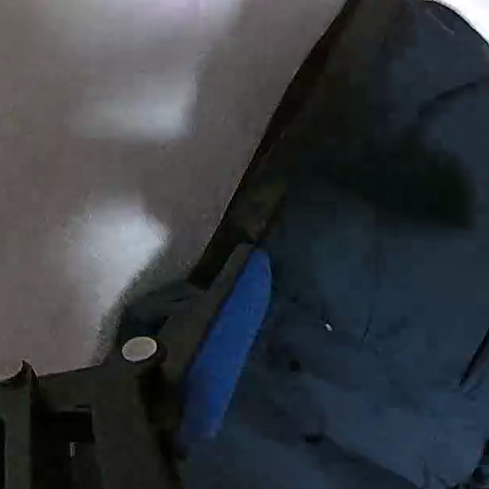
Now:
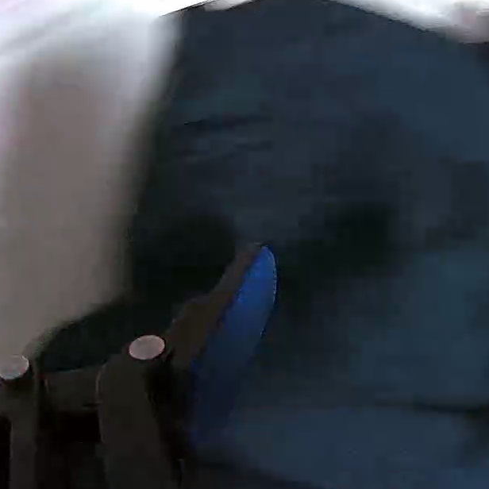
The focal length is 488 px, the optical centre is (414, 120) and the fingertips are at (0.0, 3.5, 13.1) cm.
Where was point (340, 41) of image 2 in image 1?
[461, 59]
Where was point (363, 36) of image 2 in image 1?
[478, 63]
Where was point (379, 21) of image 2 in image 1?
out of view
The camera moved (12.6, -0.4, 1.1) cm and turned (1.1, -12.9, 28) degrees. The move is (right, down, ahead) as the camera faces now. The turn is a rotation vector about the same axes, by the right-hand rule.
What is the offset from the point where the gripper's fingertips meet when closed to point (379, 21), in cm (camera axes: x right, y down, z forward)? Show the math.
Match in image 1: out of view, so can't triangulate
Estimated depth ≈ 27.8 cm
Right of the camera ≈ -2.0 cm
Down from the camera ≈ -5.8 cm
Offset = (right, down, depth) − fingertips = (-2.0, -5.8, 27.8) − (0.0, 3.5, 13.1) = (-2.0, -9.3, 14.7) cm
Would the fingertips close on that exact spot? no
